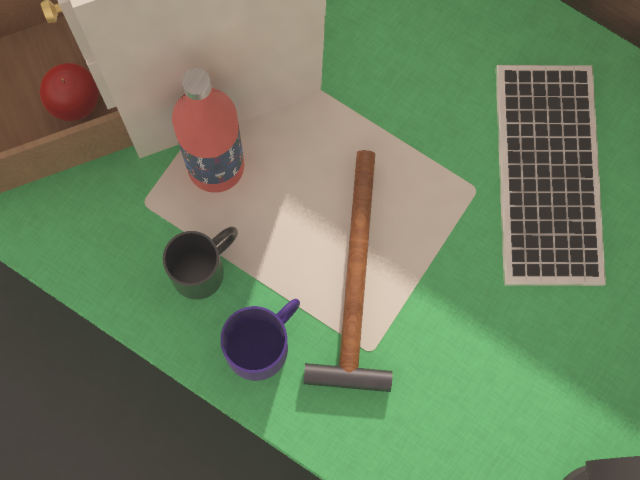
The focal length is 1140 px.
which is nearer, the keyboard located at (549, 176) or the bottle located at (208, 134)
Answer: the bottle
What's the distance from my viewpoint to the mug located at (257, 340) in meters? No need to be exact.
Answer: 1.5 m
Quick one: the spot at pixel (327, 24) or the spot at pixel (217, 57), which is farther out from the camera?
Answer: the spot at pixel (327, 24)
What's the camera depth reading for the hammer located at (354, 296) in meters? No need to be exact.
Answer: 1.4 m
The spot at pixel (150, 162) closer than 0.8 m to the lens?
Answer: no
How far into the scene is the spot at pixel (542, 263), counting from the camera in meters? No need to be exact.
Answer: 1.5 m
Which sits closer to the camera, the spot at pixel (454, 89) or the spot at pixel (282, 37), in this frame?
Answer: the spot at pixel (282, 37)
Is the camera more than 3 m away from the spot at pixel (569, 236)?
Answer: no
